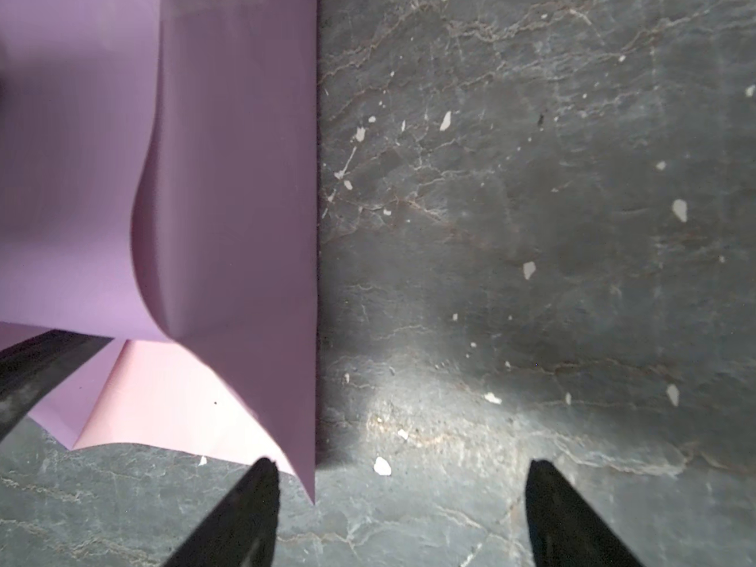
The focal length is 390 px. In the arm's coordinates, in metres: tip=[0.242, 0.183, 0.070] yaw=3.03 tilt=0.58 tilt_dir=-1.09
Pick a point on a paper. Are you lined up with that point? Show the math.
Paper: pixel (108, 189)
Where the gripper would land: (454, 395)
Gap right in the picture ≈ -0.072 m
Gap up in the picture ≈ 0.066 m
Picture right, in the arm's axes = (cos(yaw), sin(yaw)) = (cos(3.03), sin(3.03)) = (-0.994, 0.111)
Picture up, in the arm's axes = (-sin(yaw), cos(yaw)) = (-0.111, -0.994)
Move = gap right × picture right + gap up × picture up = -0.072 × (-0.994, 0.111) + 0.066 × (-0.111, -0.994) = (0.064, -0.074) m
New position = tip + move = (0.242, 0.183) + (0.064, -0.074) = (0.306, 0.109) m
Distance to move = √(0.064² + (-0.074)²) = 0.098 m
Lined up (within 0.02 m)? 0.098 ≥ 0.02, so no
